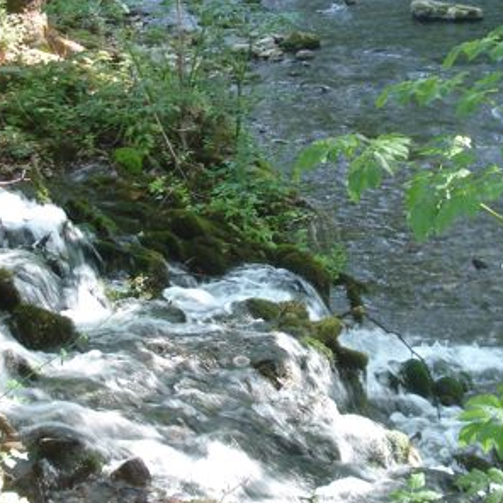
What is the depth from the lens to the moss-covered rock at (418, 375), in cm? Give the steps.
Opposite edges: (418, 358), (418, 395)
Actual size across the view ≈ 23.6 cm
Size in the image = 395 - 358 = 37 px
Focal length ≈ 1000 px
Distance from the camera = focal length · actual size / size in the image = 1000 · 23.6 / 37 = 637.8 cm
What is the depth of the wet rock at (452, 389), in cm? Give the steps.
Opposite edges: (431, 389), (468, 389)
Actual size across the view ≈ 22.9 cm
Size in the image = 468 - 431 = 37 px
Distance from the camera = focal length · actual size / size in the image = 1000 · 22.9 / 37 = 618.9 cm
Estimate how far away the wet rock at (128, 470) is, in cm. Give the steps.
Opposite edges: (109, 475), (151, 475)
Actual size across the view ≈ 18.2 cm
Size in the image = 151 - 109 = 42 px
Distance from the camera = focal length · actual size / size in the image = 1000 · 18.2 / 42 = 433.3 cm
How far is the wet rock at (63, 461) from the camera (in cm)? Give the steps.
Opposite edges: (28, 457), (100, 457)
Actual size across the view ≈ 31.3 cm
Size in the image = 100 - 28 = 72 px
Distance from the camera = focal length · actual size / size in the image = 1000 · 31.3 / 72 = 434.7 cm
